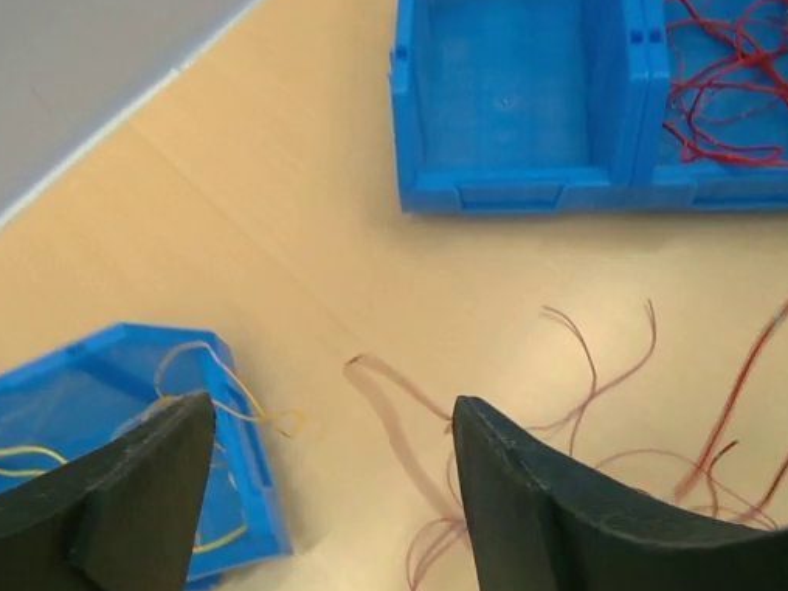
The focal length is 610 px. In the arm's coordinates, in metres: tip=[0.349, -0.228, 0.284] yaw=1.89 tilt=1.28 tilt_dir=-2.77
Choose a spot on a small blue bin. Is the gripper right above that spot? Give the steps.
Small blue bin: pixel (81, 394)
Going straight down, the gripper lands at: (422, 519)
Gap right in the picture ≈ -0.210 m
Gap up in the picture ≈ 0.073 m
Picture right, in the arm's axes = (cos(yaw), sin(yaw)) = (cos(1.89), sin(1.89)) = (-0.314, 0.949)
Picture up, in the arm's axes = (-sin(yaw), cos(yaw)) = (-0.949, -0.314)
Move = gap right · picture right + gap up · picture up = -0.210 · (-0.314, 0.949) + 0.073 · (-0.949, -0.314) = (-0.003, -0.222) m
Goal = tip + move = (0.349, -0.228) + (-0.003, -0.222) = (0.346, -0.450) m
Distance to move = √((-0.003)² + (-0.222)²) = 0.222 m
Lined up (within 0.02 m)? 0.222 ≥ 0.02, so no
